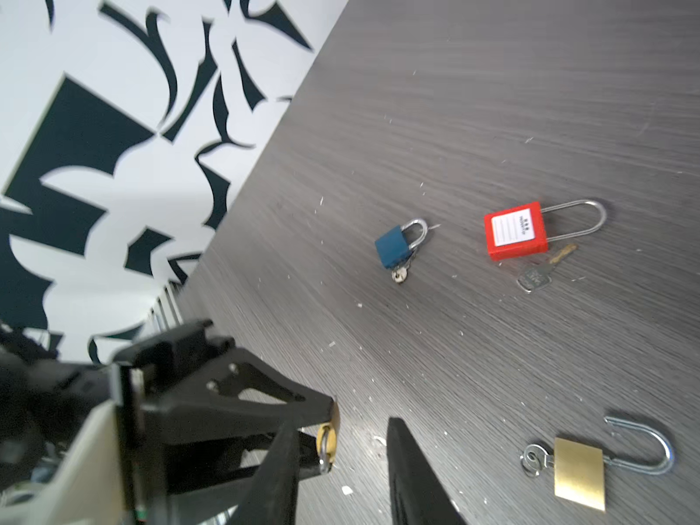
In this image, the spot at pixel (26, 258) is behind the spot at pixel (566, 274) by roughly 256 millimeters.
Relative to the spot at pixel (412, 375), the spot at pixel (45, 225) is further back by 208 millimeters.
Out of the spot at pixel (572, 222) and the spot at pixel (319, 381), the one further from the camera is the spot at pixel (319, 381).
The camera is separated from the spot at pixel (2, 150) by 437 millimeters.
